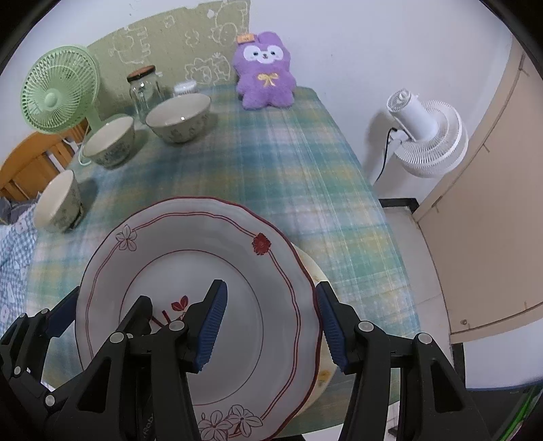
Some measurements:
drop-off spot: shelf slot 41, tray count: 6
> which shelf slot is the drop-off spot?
slot 41
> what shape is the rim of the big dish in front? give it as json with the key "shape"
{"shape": "round"}
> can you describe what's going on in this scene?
a black gripper is over a table with a bluish patterned top, close to a big white dish with red trim and flower designs. further back there are a few pale bowls, a glass jar with a dark lid, a green round fan-like thing and a purple plush toy. a white fan is by the wall on the right, next to a door frame.
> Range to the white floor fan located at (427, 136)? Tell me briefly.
The camera is 431 millimetres from the white floor fan located at (427, 136).
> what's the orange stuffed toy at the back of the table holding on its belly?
the toy is purple, with a yellow bow
